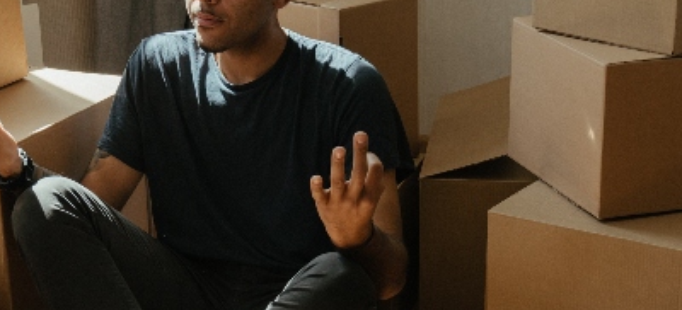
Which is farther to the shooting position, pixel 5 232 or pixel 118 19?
pixel 118 19

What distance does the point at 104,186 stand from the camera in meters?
2.17

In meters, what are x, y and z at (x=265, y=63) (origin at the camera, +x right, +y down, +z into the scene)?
(-0.12, -0.14, 2.12)

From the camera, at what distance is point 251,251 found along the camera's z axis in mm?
2133

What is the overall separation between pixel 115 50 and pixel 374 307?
965 millimetres

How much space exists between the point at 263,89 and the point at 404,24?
563mm

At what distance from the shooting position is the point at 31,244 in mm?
1981

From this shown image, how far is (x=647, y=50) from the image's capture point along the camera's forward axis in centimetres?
197

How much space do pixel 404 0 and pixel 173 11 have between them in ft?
1.51

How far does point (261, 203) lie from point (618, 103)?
1.87ft

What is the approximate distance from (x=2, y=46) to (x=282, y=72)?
52 centimetres

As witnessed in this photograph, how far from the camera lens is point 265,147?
6.94ft

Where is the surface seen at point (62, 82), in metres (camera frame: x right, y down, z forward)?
(-0.48, -0.12, 2.37)

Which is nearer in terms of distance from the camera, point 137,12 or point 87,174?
point 87,174

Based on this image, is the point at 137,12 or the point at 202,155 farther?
the point at 137,12

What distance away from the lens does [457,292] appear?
96.9 inches

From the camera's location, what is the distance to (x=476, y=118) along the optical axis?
2607mm

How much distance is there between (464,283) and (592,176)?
1.72ft

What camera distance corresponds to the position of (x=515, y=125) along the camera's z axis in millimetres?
2252

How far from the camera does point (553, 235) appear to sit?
2.01 metres

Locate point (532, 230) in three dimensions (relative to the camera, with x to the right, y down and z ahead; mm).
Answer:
(284, 112, 2025)
